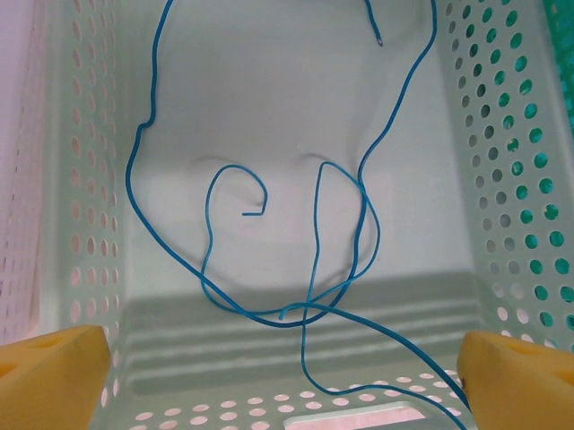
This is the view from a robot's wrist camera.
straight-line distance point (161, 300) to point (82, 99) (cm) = 12.0
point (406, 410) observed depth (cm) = 17.1
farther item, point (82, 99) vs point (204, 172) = point (204, 172)
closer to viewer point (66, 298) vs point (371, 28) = point (66, 298)
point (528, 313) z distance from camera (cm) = 20.8
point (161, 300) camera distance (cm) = 21.7
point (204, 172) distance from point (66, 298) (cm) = 11.6
